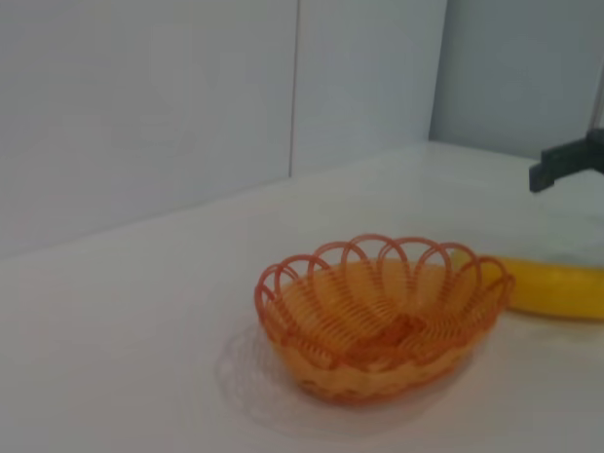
**distance from camera to the point at (x=325, y=208)?
a. 1222 millimetres b. 619 millimetres c. 2412 millimetres d. 314 millimetres**
b. 619 millimetres

**how far away is the basket seen at (x=376, y=364) from the camera in this shot
a. 292 millimetres b. 144 millimetres**
a. 292 millimetres

**the depth at the banana seen at (x=561, y=287)?
a. 874 millimetres b. 204 millimetres c. 423 millimetres**
c. 423 millimetres

**Find the distance between the point at (x=208, y=236) and the camera.
a. 533 millimetres b. 1172 millimetres**
a. 533 millimetres

